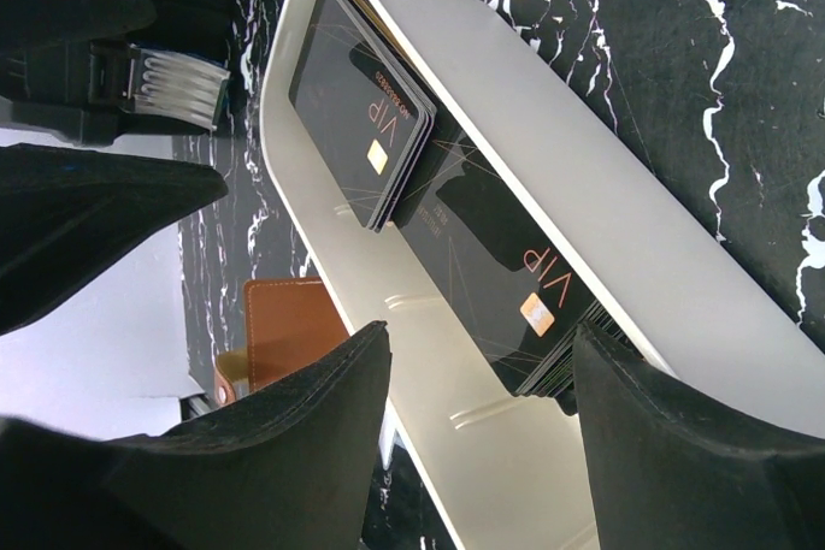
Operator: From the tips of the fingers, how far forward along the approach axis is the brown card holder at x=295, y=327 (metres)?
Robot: 0.092 m
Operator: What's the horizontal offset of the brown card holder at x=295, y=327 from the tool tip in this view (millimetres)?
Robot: 111 mm left
